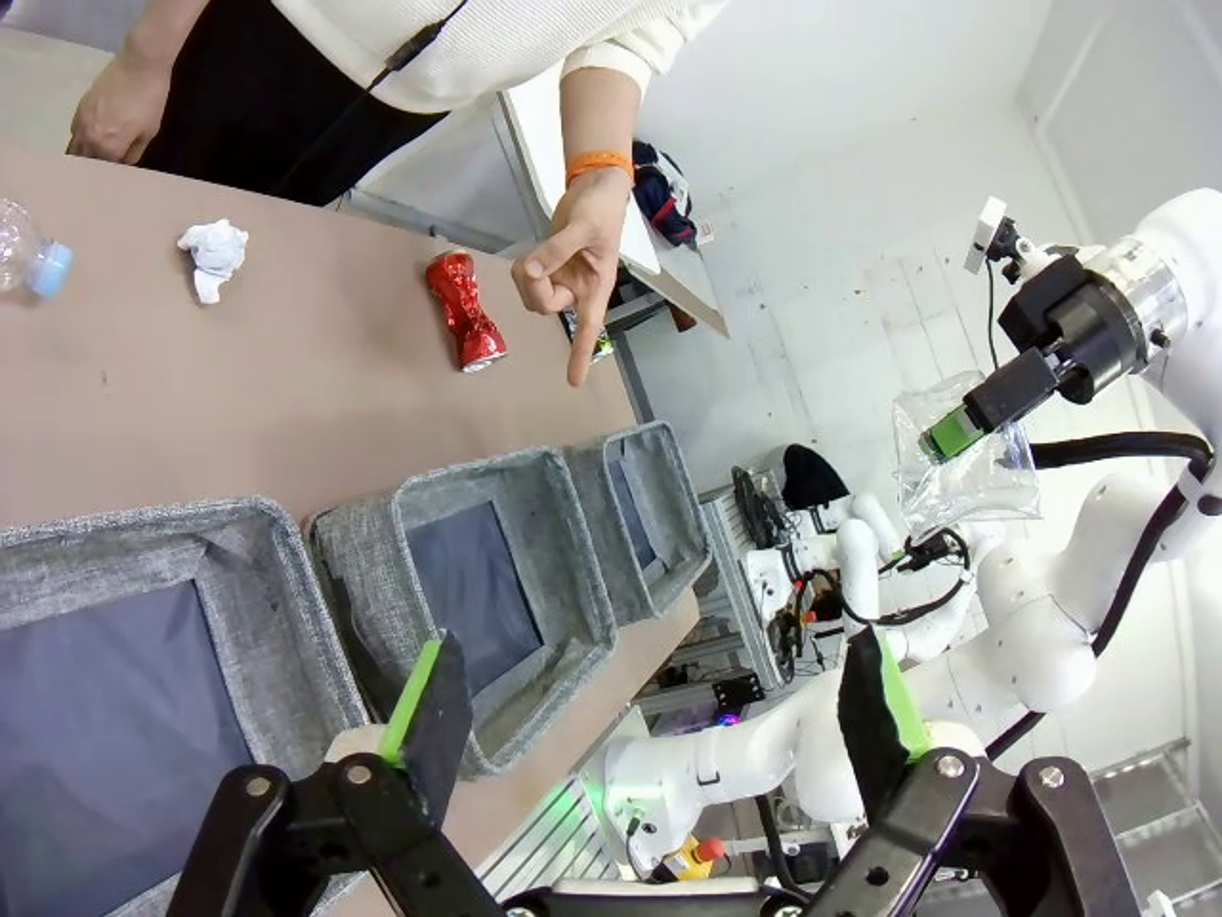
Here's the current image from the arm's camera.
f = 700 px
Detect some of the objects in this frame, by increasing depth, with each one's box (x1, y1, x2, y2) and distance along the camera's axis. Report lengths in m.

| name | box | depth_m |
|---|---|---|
| gray fabric storage bin | [0, 499, 369, 917] | 0.387 |
| clear plastic bag | [894, 373, 1041, 543] | 0.388 |
| crumpled white paper | [178, 220, 248, 306] | 0.419 |
| gray fabric storage bin | [307, 449, 617, 778] | 0.441 |
| crushed red soda can | [426, 250, 508, 373] | 0.699 |
| gray fabric storage bin | [565, 422, 712, 625] | 1.025 |

